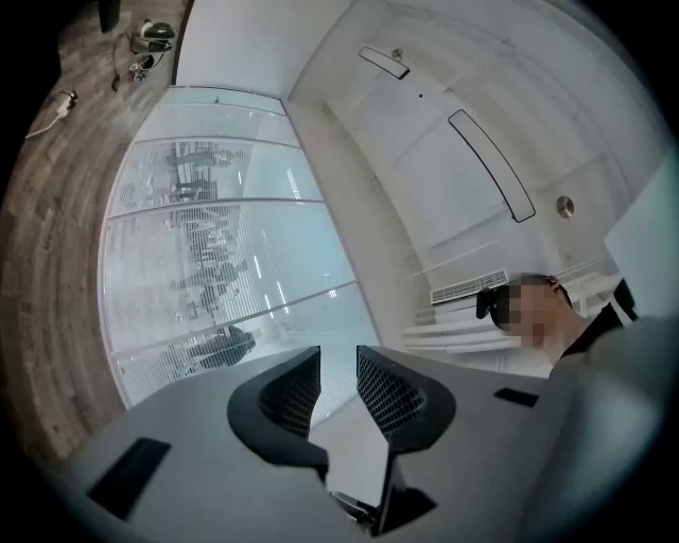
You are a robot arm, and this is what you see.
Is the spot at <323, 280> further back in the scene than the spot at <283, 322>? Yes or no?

Yes

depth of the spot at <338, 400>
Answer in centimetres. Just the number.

122

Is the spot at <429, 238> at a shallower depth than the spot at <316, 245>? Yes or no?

No

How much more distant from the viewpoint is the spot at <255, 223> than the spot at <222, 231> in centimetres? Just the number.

19

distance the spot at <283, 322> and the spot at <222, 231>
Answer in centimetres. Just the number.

89

